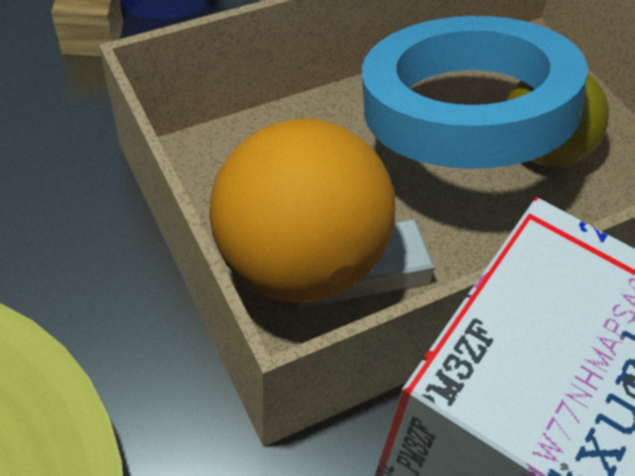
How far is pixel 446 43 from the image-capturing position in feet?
1.438

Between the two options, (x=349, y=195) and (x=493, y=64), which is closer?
(x=349, y=195)

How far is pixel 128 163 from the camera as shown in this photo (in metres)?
0.460

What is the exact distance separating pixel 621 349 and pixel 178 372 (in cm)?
24.9

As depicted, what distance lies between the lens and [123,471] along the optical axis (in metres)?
0.357

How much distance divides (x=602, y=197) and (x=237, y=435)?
0.808ft

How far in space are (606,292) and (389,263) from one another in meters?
0.218

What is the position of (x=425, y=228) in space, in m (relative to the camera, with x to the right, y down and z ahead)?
(0.059, -0.005, 0.441)

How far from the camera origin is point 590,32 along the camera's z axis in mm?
511

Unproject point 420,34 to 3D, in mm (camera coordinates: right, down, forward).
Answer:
(55, -110, 436)

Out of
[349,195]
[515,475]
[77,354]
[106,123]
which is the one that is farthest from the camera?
[106,123]

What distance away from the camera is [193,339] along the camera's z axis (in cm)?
39.7

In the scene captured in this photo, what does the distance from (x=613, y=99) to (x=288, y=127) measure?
0.260 meters

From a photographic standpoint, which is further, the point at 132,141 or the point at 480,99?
the point at 480,99

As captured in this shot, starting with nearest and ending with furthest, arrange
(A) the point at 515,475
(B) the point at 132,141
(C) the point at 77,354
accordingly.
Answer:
(A) the point at 515,475
(C) the point at 77,354
(B) the point at 132,141

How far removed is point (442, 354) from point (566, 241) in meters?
0.046

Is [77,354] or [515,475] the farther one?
[77,354]

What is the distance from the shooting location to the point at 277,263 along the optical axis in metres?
0.334

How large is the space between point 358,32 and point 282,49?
0.050 meters

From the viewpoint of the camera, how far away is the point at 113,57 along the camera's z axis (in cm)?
40.2

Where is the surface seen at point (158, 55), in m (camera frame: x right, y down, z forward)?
(-0.083, -0.096, 0.422)

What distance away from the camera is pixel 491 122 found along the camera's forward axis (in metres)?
0.365

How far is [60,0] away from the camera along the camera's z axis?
19.22 inches
